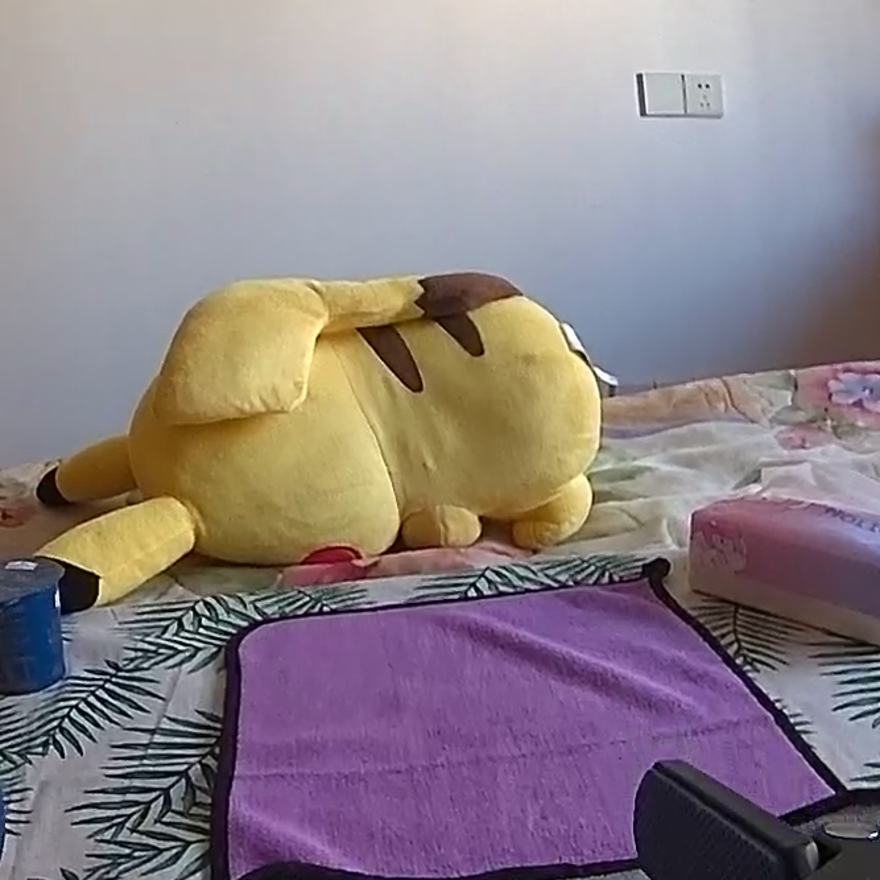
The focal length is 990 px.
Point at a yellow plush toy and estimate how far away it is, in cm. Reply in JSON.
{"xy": [305, 417], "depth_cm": 71.2}
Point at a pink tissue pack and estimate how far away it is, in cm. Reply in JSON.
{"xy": [847, 571], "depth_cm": 50.8}
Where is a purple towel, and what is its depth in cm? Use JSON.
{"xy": [430, 773], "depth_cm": 43.5}
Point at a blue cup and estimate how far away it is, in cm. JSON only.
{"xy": [12, 602], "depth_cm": 52.2}
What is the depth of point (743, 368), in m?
1.734
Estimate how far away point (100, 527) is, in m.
0.675
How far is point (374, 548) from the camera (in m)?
0.743
